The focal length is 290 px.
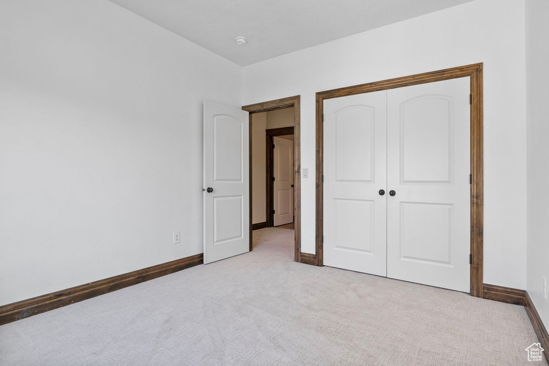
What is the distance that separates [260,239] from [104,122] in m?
3.21

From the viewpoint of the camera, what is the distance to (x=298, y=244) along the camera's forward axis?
144 inches

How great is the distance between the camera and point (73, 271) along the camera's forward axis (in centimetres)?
246

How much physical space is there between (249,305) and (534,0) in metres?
3.13

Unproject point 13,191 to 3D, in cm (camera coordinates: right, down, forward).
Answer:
(-193, 6, 215)

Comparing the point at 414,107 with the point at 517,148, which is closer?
the point at 517,148

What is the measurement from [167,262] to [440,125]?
3156 mm

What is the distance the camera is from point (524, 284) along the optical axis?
240 centimetres

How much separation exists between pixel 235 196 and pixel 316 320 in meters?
2.19

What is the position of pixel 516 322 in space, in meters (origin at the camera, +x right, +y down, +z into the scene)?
(1.74, 1.00, 2.08)

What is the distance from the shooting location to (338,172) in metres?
3.38

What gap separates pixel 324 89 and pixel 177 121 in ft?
5.78

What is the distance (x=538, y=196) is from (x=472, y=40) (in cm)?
154

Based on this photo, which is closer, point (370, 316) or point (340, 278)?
point (370, 316)

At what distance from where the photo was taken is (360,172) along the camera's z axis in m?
3.22

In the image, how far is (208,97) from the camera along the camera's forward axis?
12.2 feet

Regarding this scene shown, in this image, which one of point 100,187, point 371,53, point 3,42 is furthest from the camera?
point 371,53

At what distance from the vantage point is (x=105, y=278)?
2.67 meters

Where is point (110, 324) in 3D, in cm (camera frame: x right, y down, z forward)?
(-117, 101, 207)

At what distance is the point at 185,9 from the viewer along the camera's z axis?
2.80 m

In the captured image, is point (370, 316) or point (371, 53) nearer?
point (370, 316)

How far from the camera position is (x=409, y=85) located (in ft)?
9.62

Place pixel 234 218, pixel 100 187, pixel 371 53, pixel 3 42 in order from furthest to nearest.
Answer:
pixel 234 218 > pixel 371 53 > pixel 100 187 > pixel 3 42
